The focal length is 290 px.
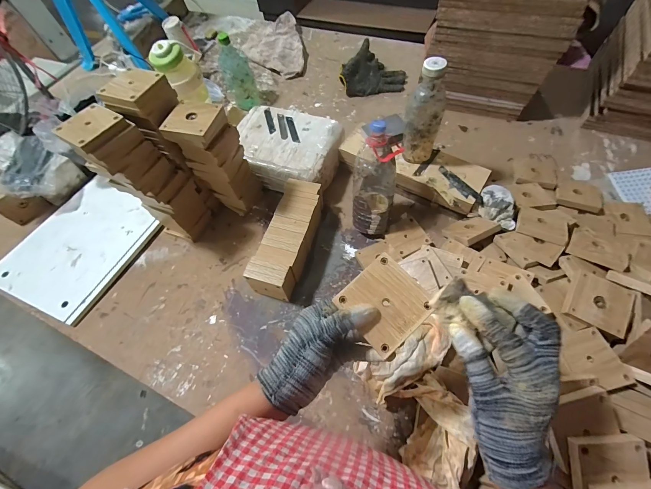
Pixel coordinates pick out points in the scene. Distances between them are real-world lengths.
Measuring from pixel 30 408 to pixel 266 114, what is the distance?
168.6cm

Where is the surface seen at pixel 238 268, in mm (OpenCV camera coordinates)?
(-195, 54, 649)

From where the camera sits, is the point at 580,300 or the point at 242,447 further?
the point at 580,300

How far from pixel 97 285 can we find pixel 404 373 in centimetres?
66.3

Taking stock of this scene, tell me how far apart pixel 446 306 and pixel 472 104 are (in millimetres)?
748

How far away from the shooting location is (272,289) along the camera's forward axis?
568 millimetres

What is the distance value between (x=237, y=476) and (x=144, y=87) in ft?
1.801

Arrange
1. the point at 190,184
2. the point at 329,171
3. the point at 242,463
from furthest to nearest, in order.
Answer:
the point at 329,171
the point at 190,184
the point at 242,463

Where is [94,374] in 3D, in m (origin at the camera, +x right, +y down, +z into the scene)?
(-1.083, 0.610, 1.358)

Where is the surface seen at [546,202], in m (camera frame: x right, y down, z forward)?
(0.482, -0.092, 0.632)

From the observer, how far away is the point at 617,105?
700 millimetres

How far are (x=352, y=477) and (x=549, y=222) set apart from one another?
610 mm

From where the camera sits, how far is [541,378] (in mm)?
240

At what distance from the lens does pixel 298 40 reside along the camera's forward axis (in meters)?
1.010

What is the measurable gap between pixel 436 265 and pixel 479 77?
54.2 centimetres

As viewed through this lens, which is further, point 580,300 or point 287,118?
point 287,118

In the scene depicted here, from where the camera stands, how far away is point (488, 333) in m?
0.261

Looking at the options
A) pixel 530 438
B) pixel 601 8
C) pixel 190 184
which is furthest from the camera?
pixel 601 8

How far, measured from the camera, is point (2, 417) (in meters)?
1.294

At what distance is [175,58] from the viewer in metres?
0.645

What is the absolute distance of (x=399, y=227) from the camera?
26.32 inches

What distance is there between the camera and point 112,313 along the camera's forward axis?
60.3cm

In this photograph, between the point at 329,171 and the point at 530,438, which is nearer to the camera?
the point at 530,438
